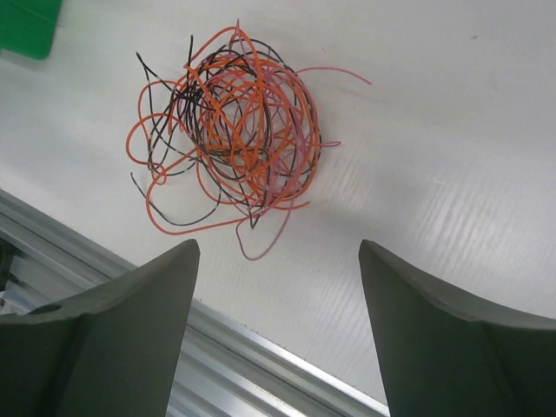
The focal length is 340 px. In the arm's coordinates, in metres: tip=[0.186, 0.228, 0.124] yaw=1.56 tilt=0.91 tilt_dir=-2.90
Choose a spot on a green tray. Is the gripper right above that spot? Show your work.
Green tray: at (28, 21)
Where the gripper would land: (323, 234)
Offset right in the image ≈ -0.252 m
Offset up in the image ≈ 0.183 m
Image right, in the arm's axes = (cos(yaw), sin(yaw)) = (cos(1.56), sin(1.56)) = (0.011, 1.000)
Image up, in the arm's axes = (-sin(yaw), cos(yaw)) = (-1.000, 0.011)
Move = offset right × image right + offset up × image up = -0.252 × (0.011, 1.000) + 0.183 × (-1.000, 0.011) = (-0.186, -0.250) m
New position = tip + move = (0.186, 0.228) + (-0.186, -0.250) = (0.000, -0.022) m
Length of the move = √((-0.186)² + (-0.250)²) = 0.312 m
Lined up (within 0.02 m)? 0.312 ≥ 0.02, so no
